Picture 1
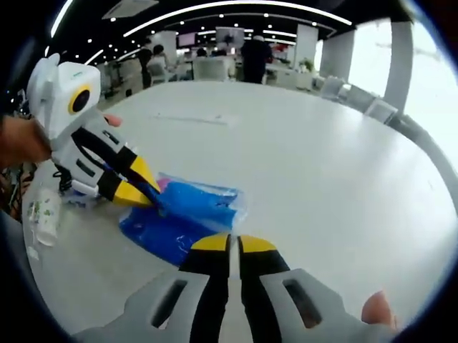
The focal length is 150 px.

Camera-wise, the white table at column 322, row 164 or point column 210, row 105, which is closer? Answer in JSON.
{"result": "white table at column 322, row 164"}
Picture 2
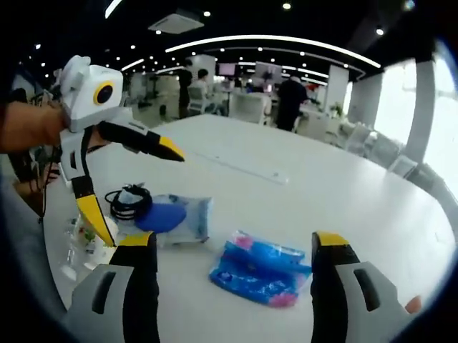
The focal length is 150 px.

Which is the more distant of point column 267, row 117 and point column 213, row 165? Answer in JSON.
{"result": "point column 267, row 117"}
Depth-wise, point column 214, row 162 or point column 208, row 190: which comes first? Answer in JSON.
{"result": "point column 208, row 190"}
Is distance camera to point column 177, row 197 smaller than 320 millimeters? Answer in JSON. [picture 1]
{"result": true}
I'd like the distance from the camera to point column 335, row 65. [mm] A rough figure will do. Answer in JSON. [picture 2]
{"result_mm": 3375}
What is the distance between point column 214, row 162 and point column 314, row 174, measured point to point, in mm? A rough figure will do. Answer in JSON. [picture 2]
{"result_mm": 338}
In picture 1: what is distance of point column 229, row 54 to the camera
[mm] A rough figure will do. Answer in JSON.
{"result_mm": 2431}
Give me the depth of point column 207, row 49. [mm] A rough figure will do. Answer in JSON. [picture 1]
{"result_mm": 2584}
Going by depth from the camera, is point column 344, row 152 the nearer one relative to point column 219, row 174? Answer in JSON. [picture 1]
{"result": false}
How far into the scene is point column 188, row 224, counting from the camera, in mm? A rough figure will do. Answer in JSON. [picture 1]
{"result_mm": 141}
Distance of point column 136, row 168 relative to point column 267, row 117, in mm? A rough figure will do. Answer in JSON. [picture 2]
{"result_mm": 2211}
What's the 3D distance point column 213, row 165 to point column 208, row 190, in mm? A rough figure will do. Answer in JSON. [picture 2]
{"result_mm": 120}
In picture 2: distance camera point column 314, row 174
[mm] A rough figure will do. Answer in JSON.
{"result_mm": 464}
